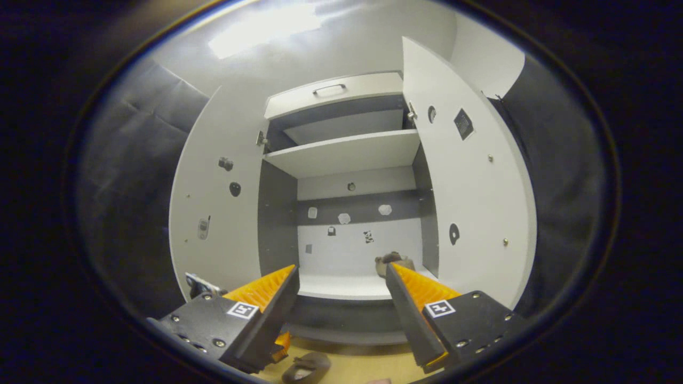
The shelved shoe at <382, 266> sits 453 millimeters from the camera.
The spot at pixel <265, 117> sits 487 millimeters from the camera.
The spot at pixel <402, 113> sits 502 millimeters from the camera.
